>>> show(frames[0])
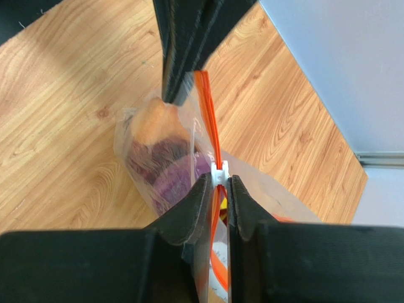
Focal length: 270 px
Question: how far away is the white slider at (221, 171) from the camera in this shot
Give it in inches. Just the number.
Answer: 5.5

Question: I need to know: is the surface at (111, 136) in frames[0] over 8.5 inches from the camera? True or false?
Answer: True

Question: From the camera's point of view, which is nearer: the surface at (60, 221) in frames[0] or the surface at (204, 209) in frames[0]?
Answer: surface at (204, 209) in frames[0]

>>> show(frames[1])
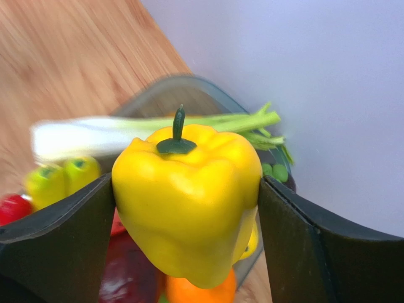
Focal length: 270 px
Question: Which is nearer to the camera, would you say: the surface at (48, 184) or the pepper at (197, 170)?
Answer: pepper at (197, 170)

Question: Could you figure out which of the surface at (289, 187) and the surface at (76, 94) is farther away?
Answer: surface at (76, 94)

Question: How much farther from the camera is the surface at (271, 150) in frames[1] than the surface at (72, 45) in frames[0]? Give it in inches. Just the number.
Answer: 2.3

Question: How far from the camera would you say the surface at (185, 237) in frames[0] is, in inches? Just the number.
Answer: 2.8

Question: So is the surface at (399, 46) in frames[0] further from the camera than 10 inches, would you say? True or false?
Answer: True

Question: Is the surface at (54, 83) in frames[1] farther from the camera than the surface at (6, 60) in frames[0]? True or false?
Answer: True

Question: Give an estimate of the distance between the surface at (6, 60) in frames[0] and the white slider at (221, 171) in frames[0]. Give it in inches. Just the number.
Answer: 11.0

